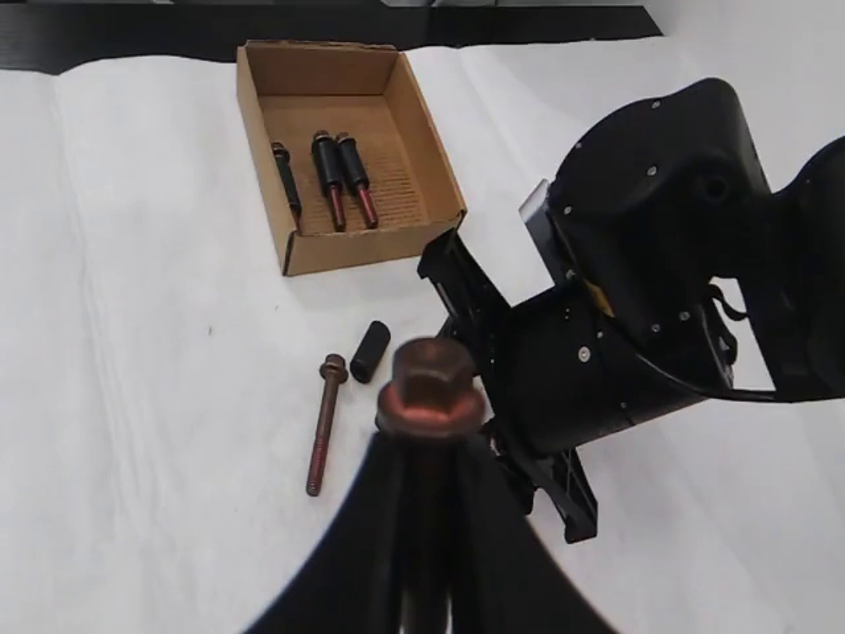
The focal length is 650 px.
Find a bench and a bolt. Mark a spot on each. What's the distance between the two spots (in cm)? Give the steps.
Bench: pixel (132, 396), depth ≈ 33.9 cm
Bolt: pixel (425, 385), depth ≈ 9.8 cm
Gap across the image ≈ 15.6 cm
Depth gap = 33.9 - 9.8 = 24.1 cm
Total distance = √(gap across the image² + depth gap²) = √(15.6² + 24.1²) = 28.7 cm
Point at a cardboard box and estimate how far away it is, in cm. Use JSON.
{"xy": [376, 242], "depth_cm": 41.3}
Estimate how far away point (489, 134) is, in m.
0.55
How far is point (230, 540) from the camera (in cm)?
31.5
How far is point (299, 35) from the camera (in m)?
0.55
